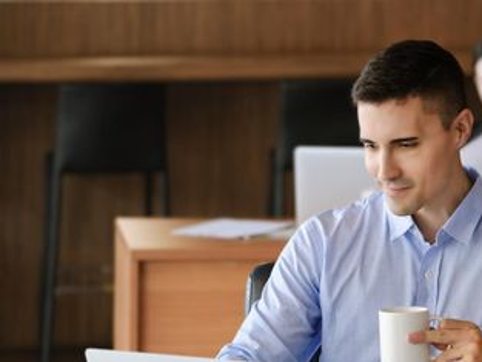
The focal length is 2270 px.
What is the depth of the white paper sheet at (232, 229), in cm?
635.1
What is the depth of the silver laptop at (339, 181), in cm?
595.6
